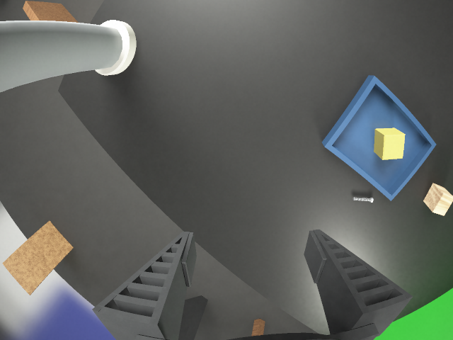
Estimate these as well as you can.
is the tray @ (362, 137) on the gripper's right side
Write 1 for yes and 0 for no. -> 1
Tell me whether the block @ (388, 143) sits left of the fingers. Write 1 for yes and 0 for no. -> 0
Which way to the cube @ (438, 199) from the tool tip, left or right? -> With the gripper as reference, the cube @ (438, 199) sits to the right.
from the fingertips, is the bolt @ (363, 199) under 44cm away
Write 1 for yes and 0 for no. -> 1
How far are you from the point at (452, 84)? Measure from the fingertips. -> Measured from the fingertips, the point at (452, 84) is 14.7in away.
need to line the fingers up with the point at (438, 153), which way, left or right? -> In the photo, the point at (438, 153) is found to the right of the gripper.
